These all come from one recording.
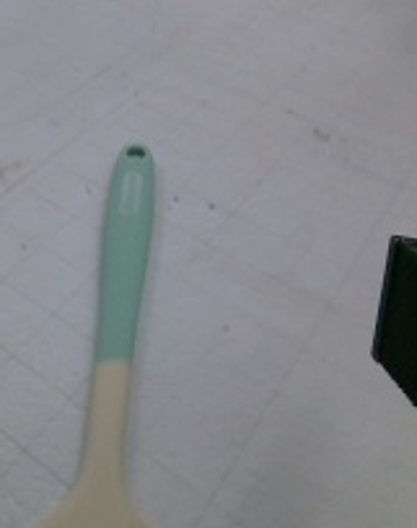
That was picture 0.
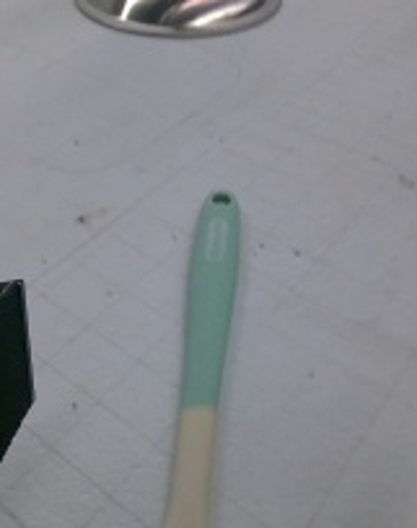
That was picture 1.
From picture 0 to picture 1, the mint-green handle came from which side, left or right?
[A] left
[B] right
A

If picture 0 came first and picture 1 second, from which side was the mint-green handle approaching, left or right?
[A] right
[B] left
B

